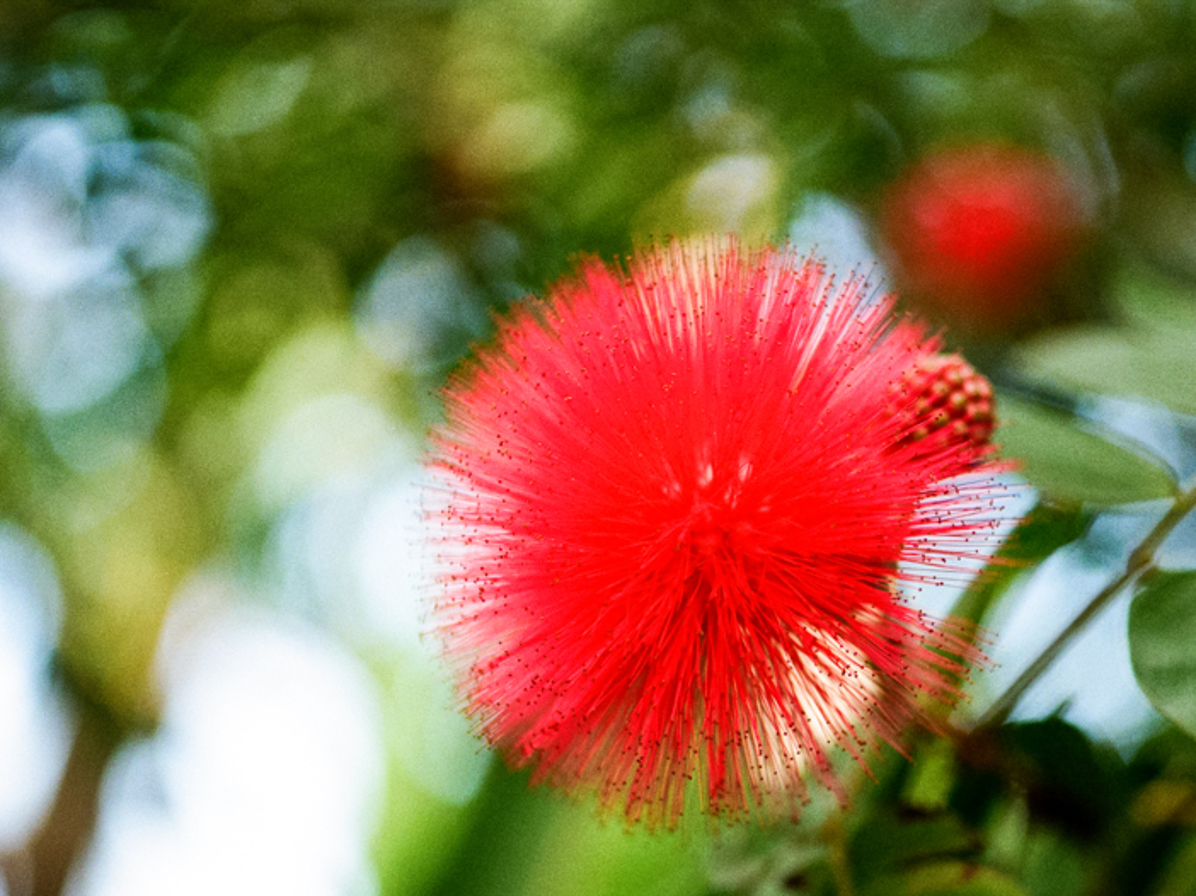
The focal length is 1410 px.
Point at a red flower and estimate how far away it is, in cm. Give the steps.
Pixel: (695, 532)
Edge pixels: (632, 820), (753, 256)
Span in pixels = √((753 - 632)² + (820 - 256)²) = 577 px
Real span ≈ 5.9 cm
Depth = focal length · real span / span in pixels = 1410 · 5.9 / 577 = 14.4 cm
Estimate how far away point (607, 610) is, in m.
0.143
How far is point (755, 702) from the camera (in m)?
0.144
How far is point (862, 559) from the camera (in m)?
0.143
